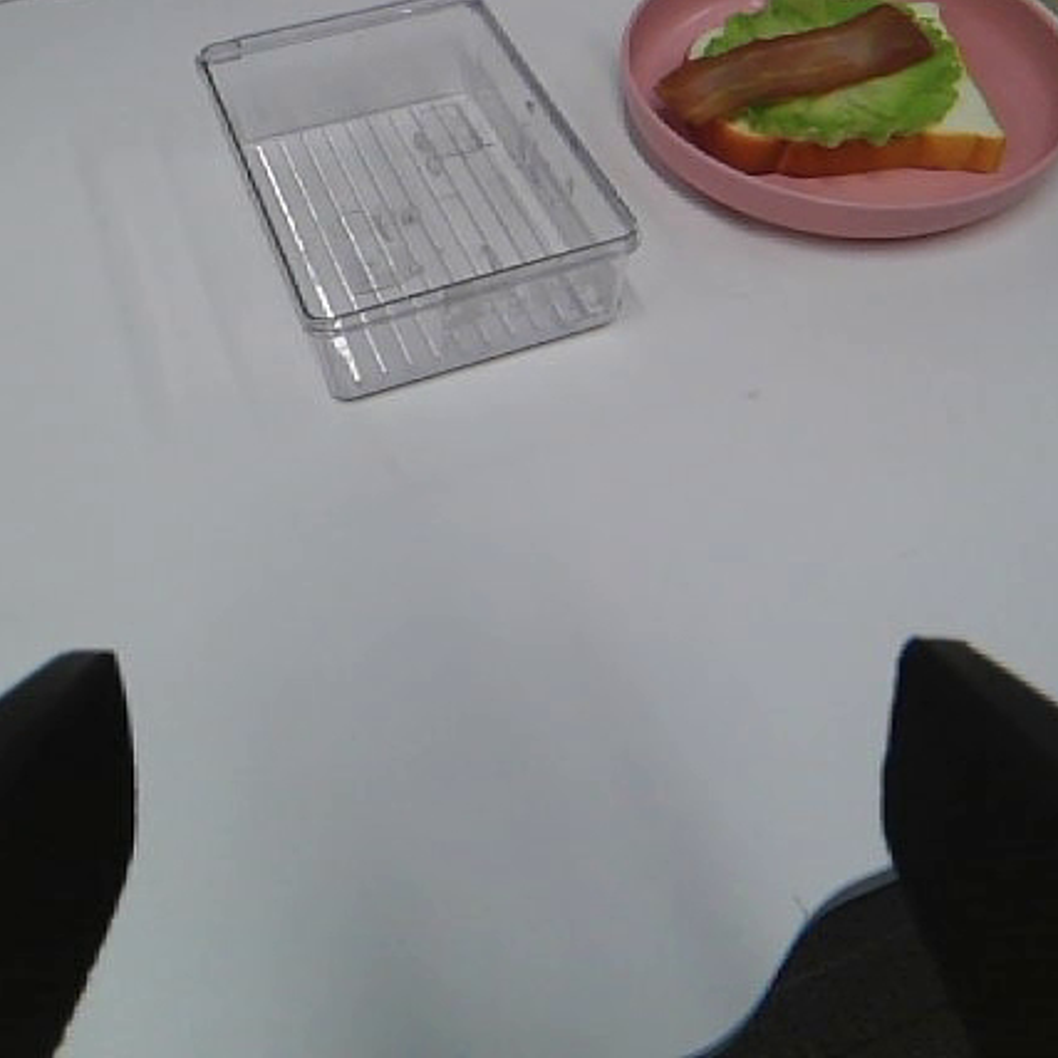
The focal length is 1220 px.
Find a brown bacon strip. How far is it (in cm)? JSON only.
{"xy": [883, 40], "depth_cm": 56.7}
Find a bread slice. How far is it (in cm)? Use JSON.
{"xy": [965, 139], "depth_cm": 54.1}
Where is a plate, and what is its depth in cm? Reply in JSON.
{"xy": [1019, 55], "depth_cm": 58.5}
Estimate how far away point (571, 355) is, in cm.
49.0
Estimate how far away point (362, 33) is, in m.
0.56
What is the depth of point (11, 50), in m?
0.63
